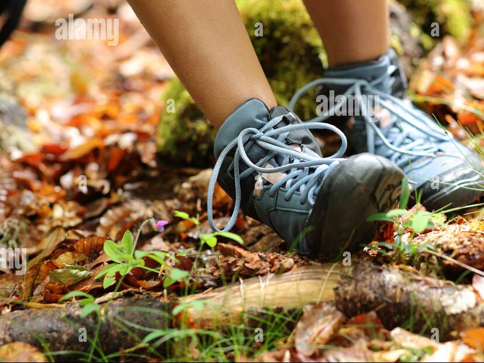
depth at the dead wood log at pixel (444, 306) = 853 mm.
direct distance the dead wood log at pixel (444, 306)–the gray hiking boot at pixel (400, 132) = 283 mm.
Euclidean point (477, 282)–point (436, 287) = 42 mm.
